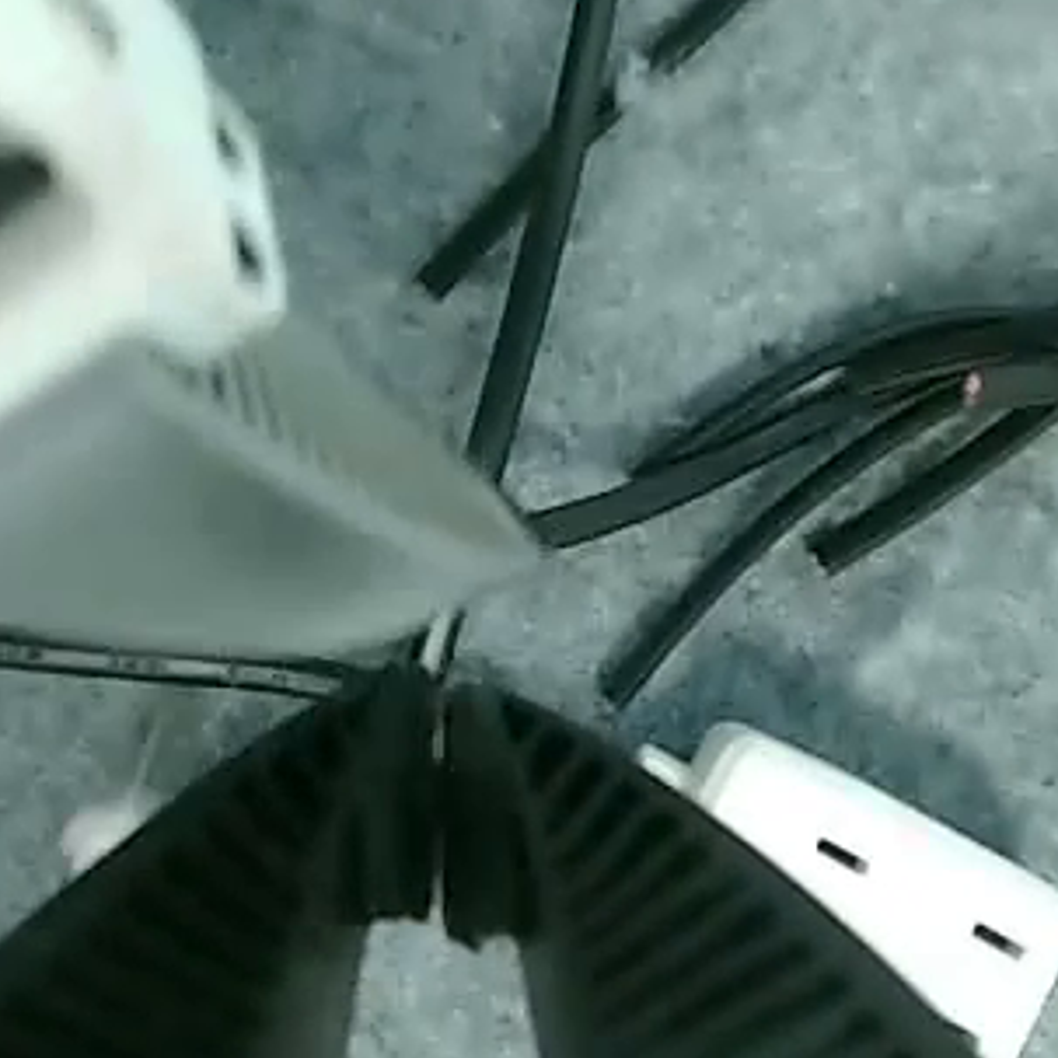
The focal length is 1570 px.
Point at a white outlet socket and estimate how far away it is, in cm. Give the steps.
Pixel: (871, 881)
Opposite edges: (730, 723), (1047, 998)
Span in the image = sqrt((1047 - 730)^2 + (998 - 723)^2) = 420 px
Physical span ≈ 4.9 cm
Distance from the camera = focal length * physical span / span in the image = 1570 * 4.9 / 420 = 18.3 cm
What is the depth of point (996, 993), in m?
0.189
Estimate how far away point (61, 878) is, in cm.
19.3
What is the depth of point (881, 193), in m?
0.222
